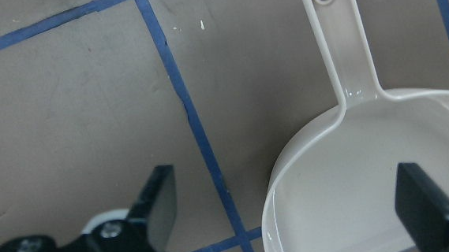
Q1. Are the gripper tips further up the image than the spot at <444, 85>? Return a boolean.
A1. false

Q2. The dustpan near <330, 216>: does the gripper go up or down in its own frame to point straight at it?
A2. down

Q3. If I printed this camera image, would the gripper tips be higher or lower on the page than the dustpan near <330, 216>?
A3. higher

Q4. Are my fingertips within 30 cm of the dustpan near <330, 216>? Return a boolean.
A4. true

